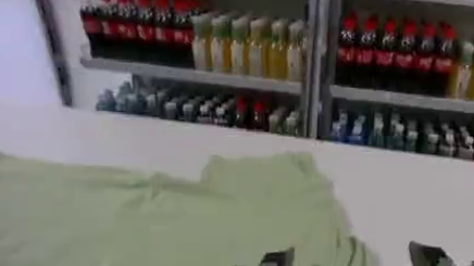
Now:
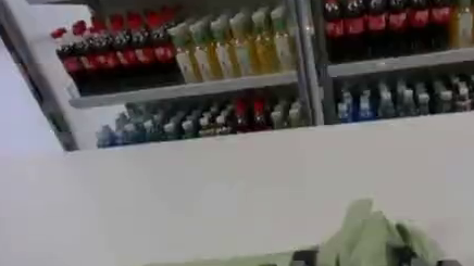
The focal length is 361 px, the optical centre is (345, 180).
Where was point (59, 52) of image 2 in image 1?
[82, 11]
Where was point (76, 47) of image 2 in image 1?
[100, 10]
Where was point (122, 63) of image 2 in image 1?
[140, 36]
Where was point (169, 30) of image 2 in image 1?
[191, 18]
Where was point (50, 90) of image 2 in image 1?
[62, 44]
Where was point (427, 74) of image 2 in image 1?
[420, 115]
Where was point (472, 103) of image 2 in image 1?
[455, 151]
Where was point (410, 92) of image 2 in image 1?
[401, 128]
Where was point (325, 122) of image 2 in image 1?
[318, 136]
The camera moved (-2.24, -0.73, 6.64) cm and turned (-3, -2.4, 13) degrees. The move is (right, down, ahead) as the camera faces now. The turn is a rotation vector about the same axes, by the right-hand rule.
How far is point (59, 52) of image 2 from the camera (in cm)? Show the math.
In image 1: (82, 11)
Lens distortion: too large to triangulate
Depth by eye ~ 127.7 cm
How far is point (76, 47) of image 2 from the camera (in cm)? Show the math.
In image 1: (100, 10)
Lens distortion: small
Without the rotation = (100, 10) rotated by (3, 2.4, -13) degrees = (83, 50)
Parallax in x = 83 - 76 = 7 px, too small to triangulate
Depth by eye ~ 126.9 cm
